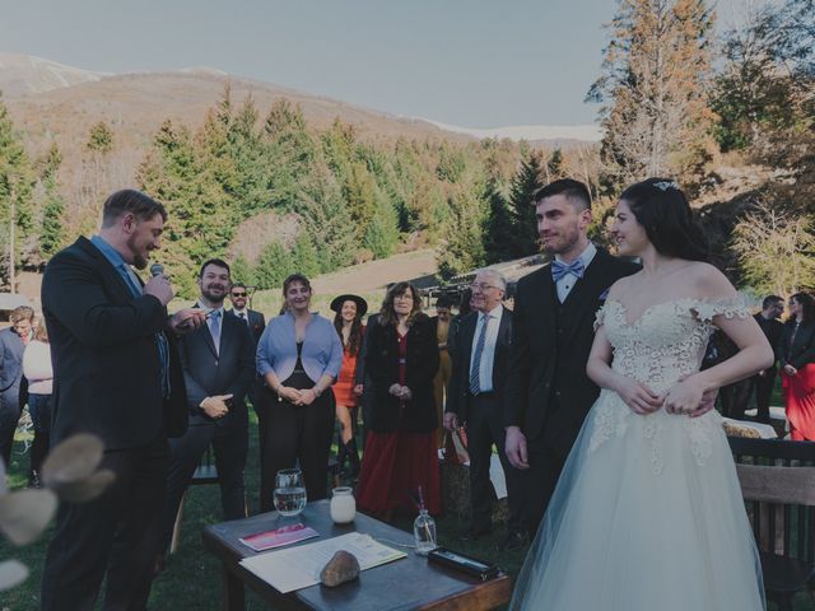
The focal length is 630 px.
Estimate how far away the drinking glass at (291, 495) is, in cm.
307.0
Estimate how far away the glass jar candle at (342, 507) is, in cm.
300.2
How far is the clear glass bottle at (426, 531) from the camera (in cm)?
264.1
